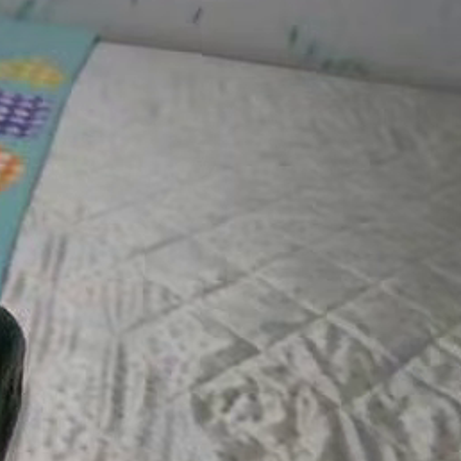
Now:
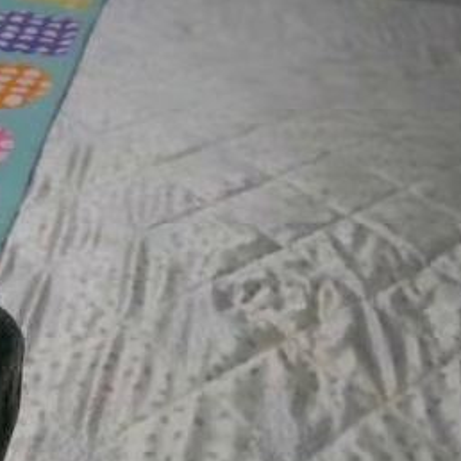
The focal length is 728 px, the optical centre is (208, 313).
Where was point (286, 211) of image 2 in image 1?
[262, 311]
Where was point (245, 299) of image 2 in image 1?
[225, 409]
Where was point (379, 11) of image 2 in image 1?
[341, 92]
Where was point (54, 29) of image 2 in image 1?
[25, 108]
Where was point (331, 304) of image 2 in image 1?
[309, 413]
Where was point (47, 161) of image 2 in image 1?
[21, 255]
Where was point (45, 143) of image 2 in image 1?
[19, 235]
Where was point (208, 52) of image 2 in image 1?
[178, 135]
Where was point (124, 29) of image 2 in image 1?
[94, 108]
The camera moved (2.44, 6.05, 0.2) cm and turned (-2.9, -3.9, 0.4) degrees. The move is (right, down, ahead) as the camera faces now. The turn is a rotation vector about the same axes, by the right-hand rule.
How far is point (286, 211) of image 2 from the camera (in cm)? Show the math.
In image 1: (262, 311)
Lens distortion: small
Corrected for the turn = (262, 311) rotated by (2.9, 3.9, -0.4) degrees = (312, 273)
Shift in y = 273 - 211 = 62 px
Pixels from centre = 273 - 313 = -40 px
Depth = (focal length · move down - pixels from centre · move ahead) / shift = (728 · 6.05 - (-40) · 0.2) / 62 = (4404.4 - (-8)) / 62 = 4412.4 / 62 = 71.2 cm
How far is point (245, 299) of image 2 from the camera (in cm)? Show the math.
In image 1: (225, 409)
Lens distortion: small
Corrected for the turn = (225, 409) rotated by (2.9, 3.9, -0.4) degrees = (275, 372)
Shift in y = 372 - 299 = 73 px
Pixels from centre = 372 - 313 = 59 px
Depth = (focal length · move down - pixels from centre · move ahead) / shift = (728 · 6.05 - 59 · 0.2) / 73 = (4404.4 - 11.8) / 73 = 4392.6 / 73 = 60.2 cm
